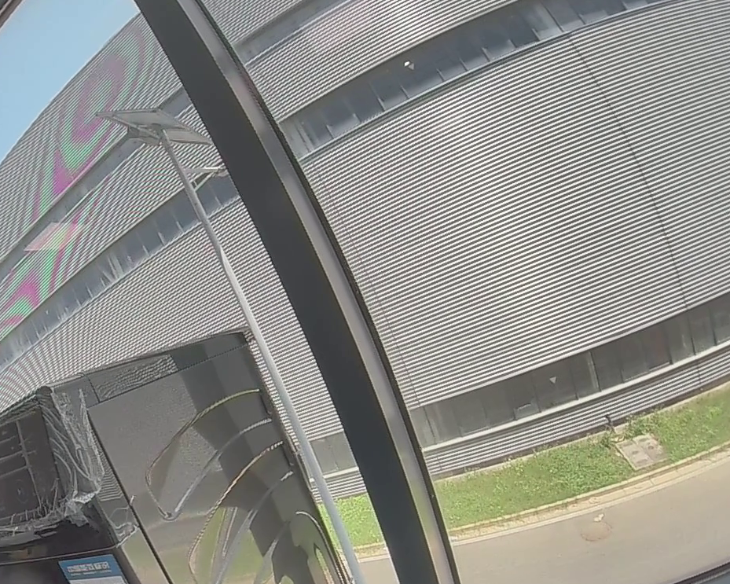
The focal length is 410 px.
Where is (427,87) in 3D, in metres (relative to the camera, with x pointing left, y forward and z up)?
(-0.120, 0.709, 0.344)

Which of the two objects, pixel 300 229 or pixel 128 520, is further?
pixel 300 229

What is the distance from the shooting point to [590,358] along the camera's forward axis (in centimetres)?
68.2

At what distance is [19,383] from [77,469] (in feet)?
3.38

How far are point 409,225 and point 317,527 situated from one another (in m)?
0.50

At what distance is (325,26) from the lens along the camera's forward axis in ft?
2.37

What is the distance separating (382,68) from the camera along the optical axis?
0.72 m

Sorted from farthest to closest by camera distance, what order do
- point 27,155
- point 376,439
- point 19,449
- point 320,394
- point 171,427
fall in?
point 27,155
point 320,394
point 376,439
point 171,427
point 19,449

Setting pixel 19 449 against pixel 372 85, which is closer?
pixel 19 449

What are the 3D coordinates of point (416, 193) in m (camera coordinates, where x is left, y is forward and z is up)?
(-0.087, 0.711, 0.161)

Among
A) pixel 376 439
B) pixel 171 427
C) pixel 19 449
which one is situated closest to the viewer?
pixel 19 449

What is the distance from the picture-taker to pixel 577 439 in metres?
0.69

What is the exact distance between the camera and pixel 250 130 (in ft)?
1.96

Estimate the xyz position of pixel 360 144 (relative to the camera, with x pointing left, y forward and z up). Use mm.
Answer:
(-1, 725, 253)

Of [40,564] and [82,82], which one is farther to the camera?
[82,82]

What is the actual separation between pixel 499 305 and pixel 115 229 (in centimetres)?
76.9

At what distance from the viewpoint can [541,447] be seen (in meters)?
0.70

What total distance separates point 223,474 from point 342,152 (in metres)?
0.57

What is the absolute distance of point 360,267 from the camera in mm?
722

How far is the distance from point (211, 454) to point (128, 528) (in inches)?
5.86

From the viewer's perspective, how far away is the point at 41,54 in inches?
32.09

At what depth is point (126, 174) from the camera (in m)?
0.78

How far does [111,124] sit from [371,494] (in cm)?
91.8
